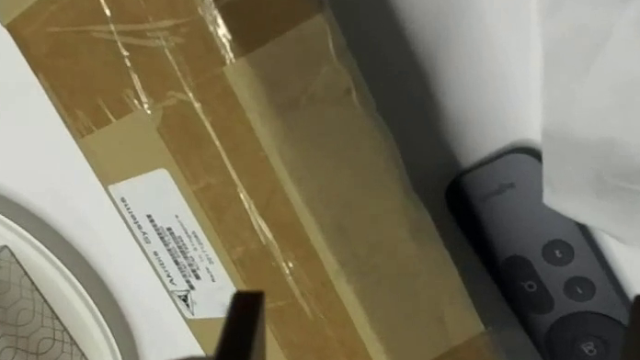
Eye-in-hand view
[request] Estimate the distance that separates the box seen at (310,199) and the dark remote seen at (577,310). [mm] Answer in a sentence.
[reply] A straight line from the box seen at (310,199) to the dark remote seen at (577,310) would be 139 millimetres long.
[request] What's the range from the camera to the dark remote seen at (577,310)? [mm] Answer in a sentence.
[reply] The dark remote seen at (577,310) has a depth from the camera of 299 millimetres.
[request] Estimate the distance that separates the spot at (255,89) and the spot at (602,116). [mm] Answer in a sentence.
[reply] The actual distance between the spot at (255,89) and the spot at (602,116) is close to 133 millimetres.
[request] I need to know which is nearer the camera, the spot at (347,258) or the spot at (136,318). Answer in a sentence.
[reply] From the camera's viewpoint, the closer of the spot at (347,258) and the spot at (136,318) is the spot at (347,258).
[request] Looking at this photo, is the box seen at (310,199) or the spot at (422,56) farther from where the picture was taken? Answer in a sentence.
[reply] Of the pair the box seen at (310,199) and the spot at (422,56), the one farther out is the spot at (422,56).
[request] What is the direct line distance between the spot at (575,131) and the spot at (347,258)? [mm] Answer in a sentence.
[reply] Measured point to point, the spot at (575,131) and the spot at (347,258) are 103 millimetres apart.
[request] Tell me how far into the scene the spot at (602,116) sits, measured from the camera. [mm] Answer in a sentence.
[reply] The z-distance from the camera to the spot at (602,116) is 263 millimetres.
